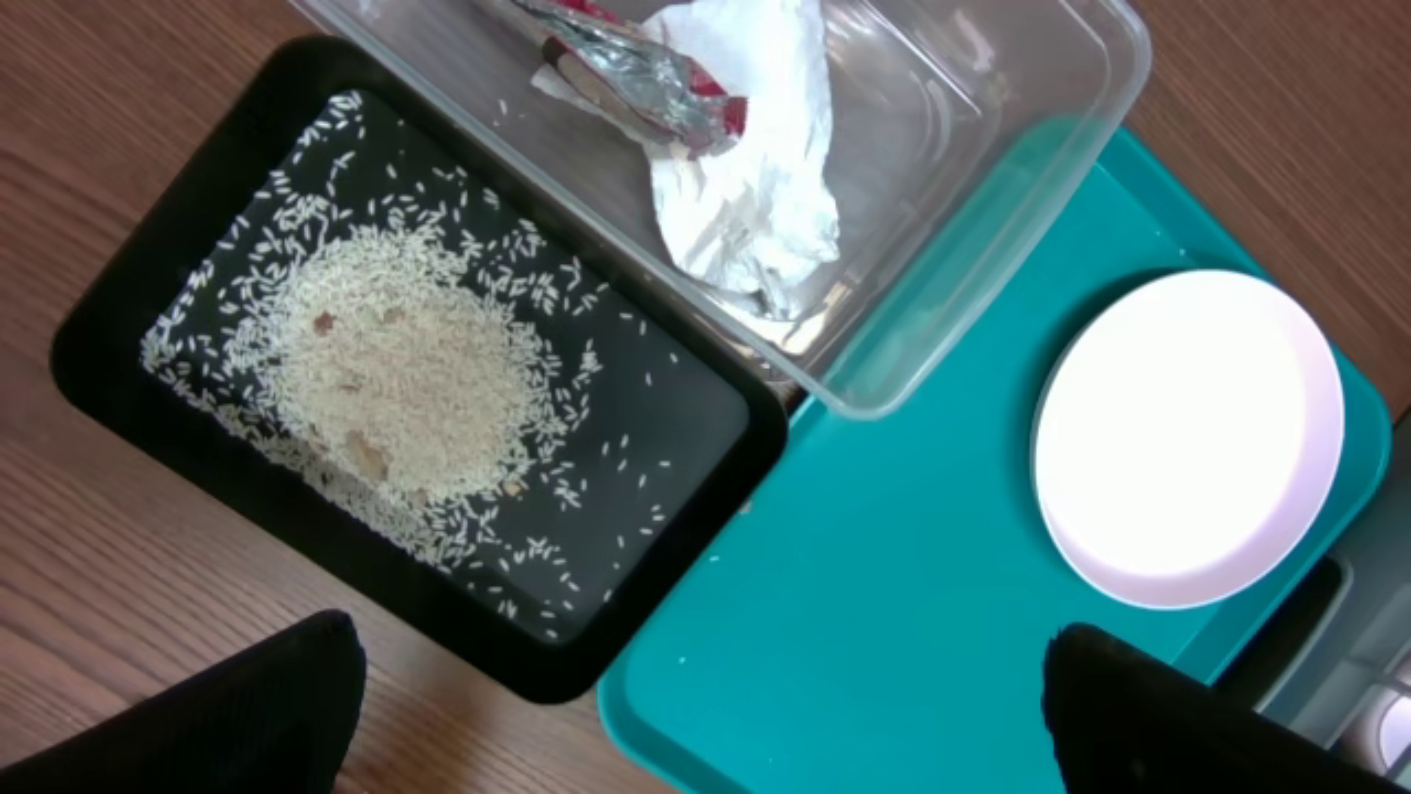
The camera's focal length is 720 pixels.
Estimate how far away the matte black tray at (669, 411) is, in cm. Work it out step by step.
Physical size: about 29.7 cm
Edges: (170, 189), (672, 586)
Size in pixels = sqrt((672 - 170)^2 + (586 - 189)^2) = 640 px
Depth = focal length * physical size / size in pixels = 720 * 29.7 / 640 = 33.4 cm
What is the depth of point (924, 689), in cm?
40.6
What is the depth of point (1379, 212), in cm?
40.5
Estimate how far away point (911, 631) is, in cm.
39.9
